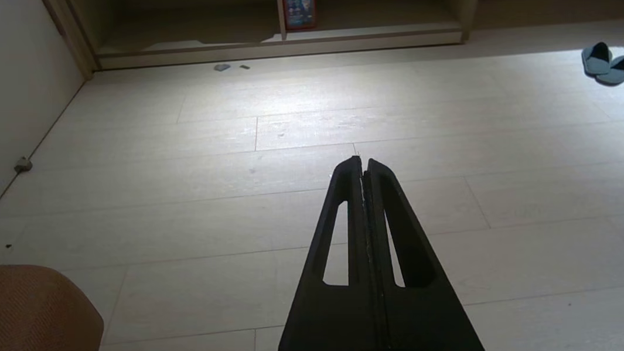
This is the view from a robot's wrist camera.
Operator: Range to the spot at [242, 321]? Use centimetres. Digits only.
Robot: 80.6
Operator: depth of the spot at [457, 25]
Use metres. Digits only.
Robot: 1.662
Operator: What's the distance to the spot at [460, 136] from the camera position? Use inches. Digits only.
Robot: 47.8
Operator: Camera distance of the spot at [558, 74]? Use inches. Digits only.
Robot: 57.6
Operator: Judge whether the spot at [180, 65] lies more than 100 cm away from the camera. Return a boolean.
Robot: true
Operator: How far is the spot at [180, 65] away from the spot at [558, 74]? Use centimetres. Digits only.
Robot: 154.9
